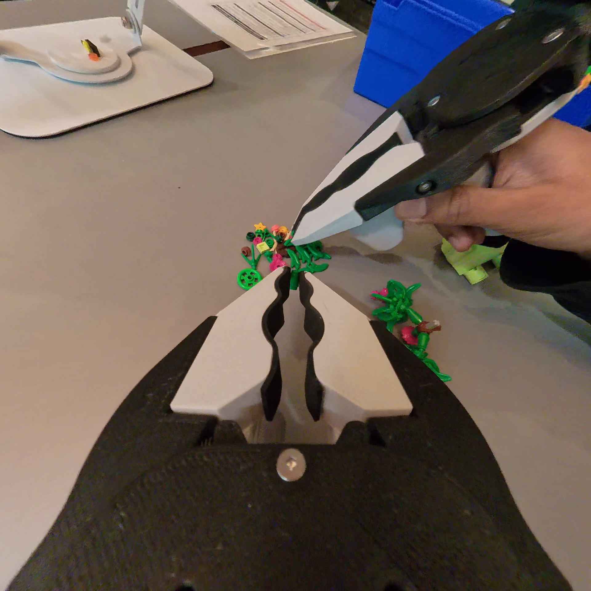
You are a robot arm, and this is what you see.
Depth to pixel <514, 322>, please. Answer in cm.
about 23.2 centimeters
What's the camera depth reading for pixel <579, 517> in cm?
about 16.5 centimeters
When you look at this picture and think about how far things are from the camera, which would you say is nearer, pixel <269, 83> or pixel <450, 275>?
pixel <450, 275>
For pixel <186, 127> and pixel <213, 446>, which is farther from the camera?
pixel <186, 127>
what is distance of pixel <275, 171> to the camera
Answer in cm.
about 25.8 centimeters
